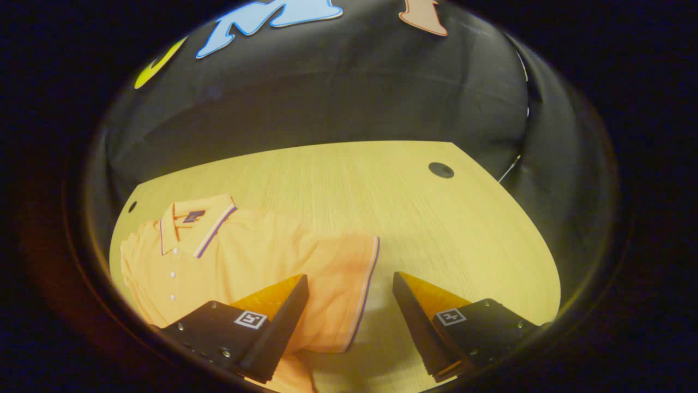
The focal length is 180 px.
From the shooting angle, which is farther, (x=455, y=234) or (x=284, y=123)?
(x=284, y=123)

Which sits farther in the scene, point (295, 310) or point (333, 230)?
point (333, 230)

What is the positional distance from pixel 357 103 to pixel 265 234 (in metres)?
0.34

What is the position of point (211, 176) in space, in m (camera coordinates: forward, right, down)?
(0.282, -0.294, -0.059)

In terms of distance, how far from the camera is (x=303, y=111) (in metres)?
0.31

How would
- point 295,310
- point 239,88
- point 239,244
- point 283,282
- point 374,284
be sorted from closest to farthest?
point 295,310 → point 283,282 → point 374,284 → point 239,244 → point 239,88

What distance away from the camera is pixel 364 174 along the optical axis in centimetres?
27.0

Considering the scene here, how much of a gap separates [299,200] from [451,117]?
1.480 feet

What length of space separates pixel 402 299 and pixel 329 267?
0.262 feet

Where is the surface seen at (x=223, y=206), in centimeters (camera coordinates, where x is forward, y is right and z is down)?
(21.9, -19.5, 0.9)

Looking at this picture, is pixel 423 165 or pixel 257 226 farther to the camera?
pixel 423 165

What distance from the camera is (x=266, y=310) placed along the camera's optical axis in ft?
0.25

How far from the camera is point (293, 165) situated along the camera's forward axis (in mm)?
302

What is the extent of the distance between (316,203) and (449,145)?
0.36 m

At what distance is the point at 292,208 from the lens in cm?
21.9

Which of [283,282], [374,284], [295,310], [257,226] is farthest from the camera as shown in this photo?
[257,226]

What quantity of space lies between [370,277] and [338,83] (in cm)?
38.2

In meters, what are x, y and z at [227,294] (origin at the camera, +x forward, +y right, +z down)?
(0.122, -0.127, 0.110)

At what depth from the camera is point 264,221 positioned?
20.0 centimetres

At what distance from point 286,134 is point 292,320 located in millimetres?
377

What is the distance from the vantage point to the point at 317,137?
0.37 metres

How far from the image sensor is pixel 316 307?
0.426 feet

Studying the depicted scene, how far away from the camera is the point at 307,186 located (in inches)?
9.91
